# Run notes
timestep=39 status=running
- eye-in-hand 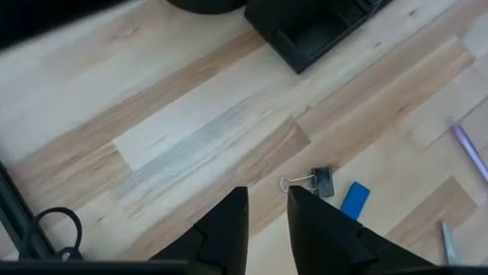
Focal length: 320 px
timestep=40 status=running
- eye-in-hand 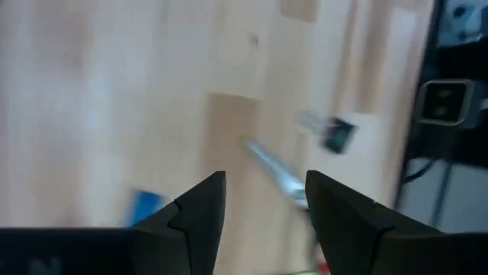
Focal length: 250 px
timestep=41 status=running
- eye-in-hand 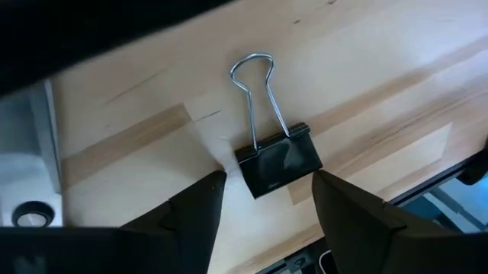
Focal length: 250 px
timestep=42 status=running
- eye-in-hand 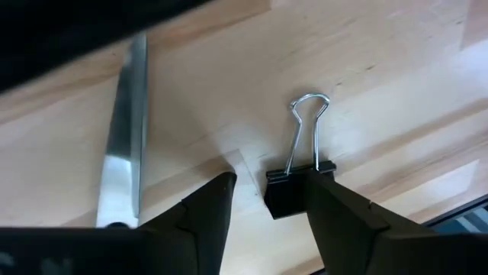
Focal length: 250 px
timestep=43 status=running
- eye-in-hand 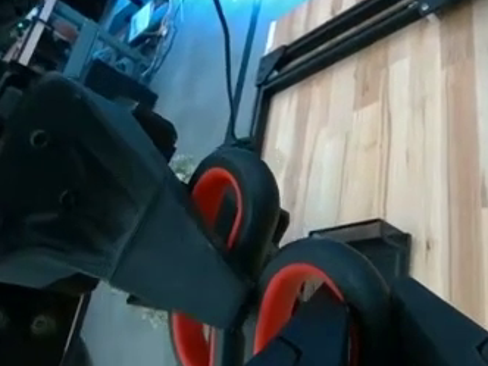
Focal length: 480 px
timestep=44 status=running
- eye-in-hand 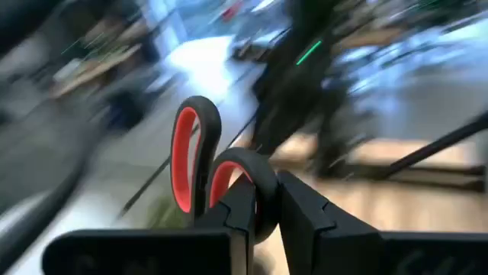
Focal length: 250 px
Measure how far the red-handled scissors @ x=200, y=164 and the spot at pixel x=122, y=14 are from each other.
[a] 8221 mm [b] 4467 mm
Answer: [b]
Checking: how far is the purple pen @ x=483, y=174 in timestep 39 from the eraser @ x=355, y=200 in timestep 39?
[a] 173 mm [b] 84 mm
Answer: [a]
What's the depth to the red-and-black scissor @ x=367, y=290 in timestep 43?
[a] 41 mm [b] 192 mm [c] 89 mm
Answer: [c]
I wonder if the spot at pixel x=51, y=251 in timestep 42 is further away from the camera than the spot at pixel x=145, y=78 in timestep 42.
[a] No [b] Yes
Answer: [a]
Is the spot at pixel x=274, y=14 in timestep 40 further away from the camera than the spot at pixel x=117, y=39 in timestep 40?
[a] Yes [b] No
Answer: [a]
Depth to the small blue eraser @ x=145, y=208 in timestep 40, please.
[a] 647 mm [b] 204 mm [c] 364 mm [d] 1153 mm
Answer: [b]
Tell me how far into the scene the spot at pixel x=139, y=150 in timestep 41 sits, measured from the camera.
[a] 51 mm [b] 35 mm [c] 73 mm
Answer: [c]
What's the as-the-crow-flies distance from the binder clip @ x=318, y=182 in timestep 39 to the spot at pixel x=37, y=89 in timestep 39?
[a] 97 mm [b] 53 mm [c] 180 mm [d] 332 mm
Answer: [d]
